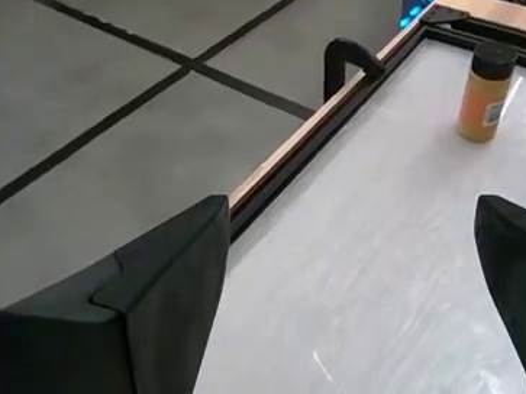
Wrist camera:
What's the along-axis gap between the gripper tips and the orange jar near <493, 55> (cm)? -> 40.0
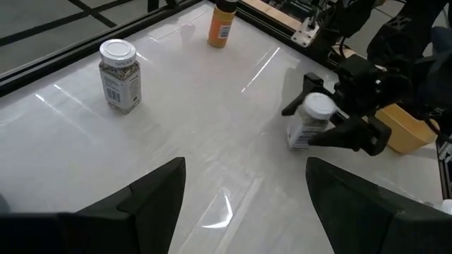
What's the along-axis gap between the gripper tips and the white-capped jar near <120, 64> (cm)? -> 21.4
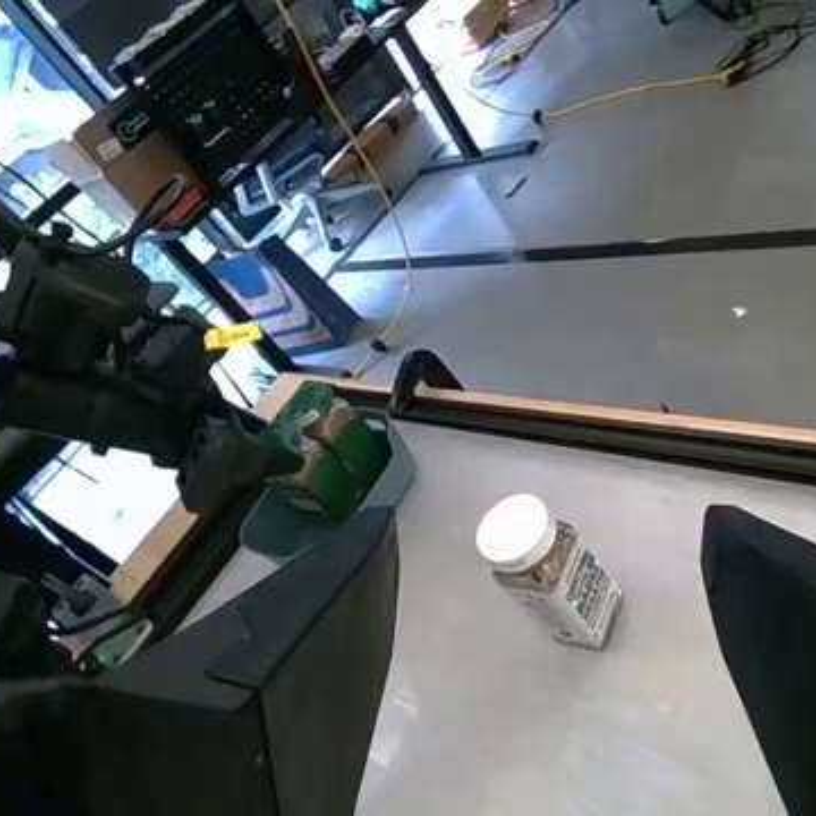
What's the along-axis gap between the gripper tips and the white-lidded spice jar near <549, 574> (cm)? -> 25.4
